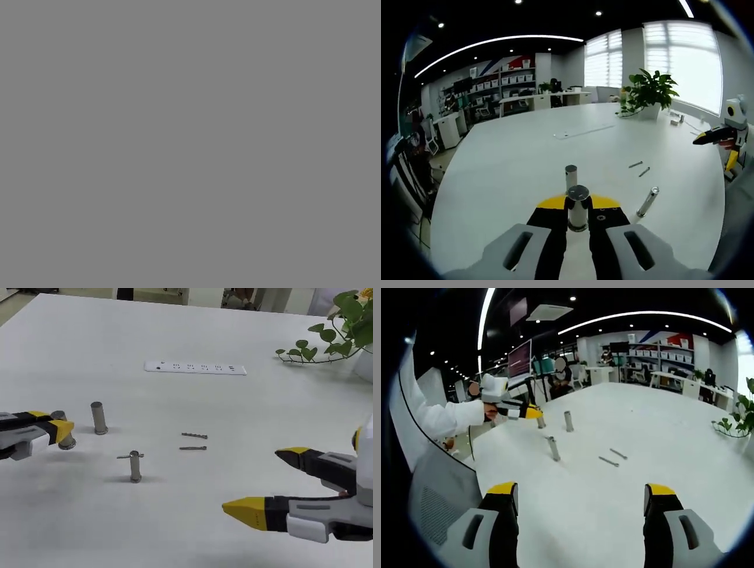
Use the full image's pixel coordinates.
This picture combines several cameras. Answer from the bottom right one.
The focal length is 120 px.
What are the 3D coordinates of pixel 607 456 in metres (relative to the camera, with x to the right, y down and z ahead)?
(0.077, 0.059, 0.284)

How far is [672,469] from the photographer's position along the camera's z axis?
207 mm

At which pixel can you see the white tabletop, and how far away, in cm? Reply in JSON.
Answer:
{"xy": [661, 434], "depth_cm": 31.9}

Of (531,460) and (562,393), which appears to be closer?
(531,460)

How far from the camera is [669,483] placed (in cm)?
18.0

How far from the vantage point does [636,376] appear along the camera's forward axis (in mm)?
3794

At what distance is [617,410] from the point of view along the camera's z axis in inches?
19.71

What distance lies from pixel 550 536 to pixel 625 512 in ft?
0.411

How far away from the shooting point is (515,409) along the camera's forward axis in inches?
11.54

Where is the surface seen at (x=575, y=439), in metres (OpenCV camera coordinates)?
(0.003, 0.025, 0.358)

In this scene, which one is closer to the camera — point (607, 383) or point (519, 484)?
point (519, 484)

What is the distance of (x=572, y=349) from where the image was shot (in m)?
5.005

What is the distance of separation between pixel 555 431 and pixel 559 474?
189 millimetres

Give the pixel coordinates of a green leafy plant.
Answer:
[748,421]

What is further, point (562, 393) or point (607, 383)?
point (562, 393)

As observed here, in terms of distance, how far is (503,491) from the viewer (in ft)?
0.281

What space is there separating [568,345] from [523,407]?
242.01 inches

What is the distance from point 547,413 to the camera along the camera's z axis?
1.867ft

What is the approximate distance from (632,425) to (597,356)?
233.76 inches
